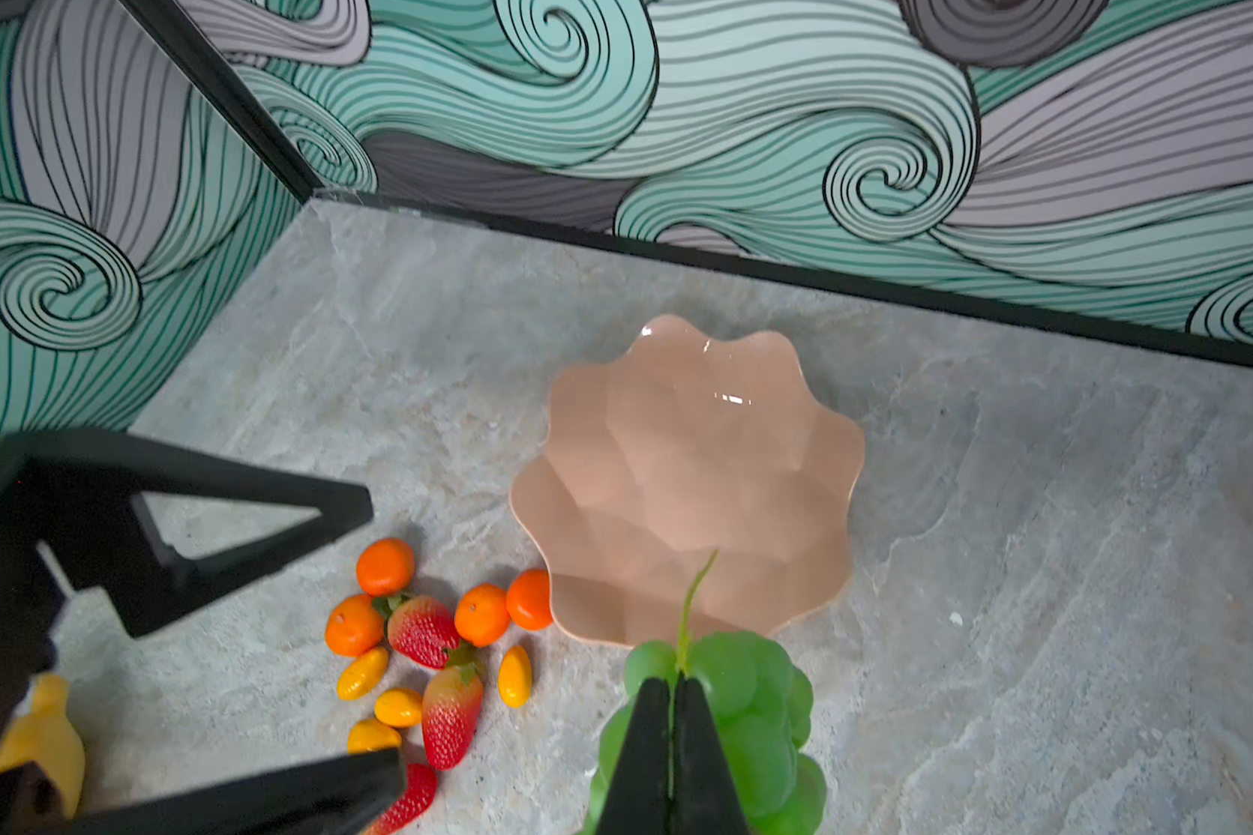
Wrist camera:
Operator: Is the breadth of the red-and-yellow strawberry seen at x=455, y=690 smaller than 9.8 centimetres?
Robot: Yes.
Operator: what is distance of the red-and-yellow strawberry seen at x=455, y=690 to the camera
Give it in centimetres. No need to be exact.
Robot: 35
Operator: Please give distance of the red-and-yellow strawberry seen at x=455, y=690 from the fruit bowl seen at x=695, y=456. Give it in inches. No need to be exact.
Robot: 10
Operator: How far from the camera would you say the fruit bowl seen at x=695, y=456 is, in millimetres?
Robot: 438
